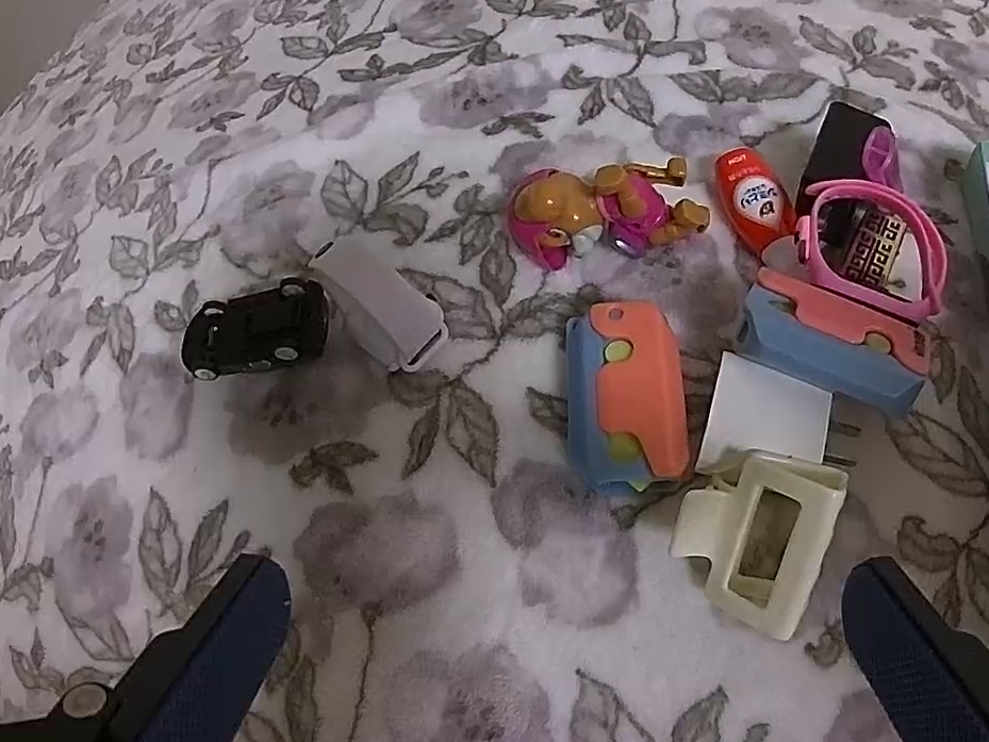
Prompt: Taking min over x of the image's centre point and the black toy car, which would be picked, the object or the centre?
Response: The object.

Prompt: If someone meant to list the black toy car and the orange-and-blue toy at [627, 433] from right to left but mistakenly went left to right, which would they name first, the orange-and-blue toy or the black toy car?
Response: The black toy car.

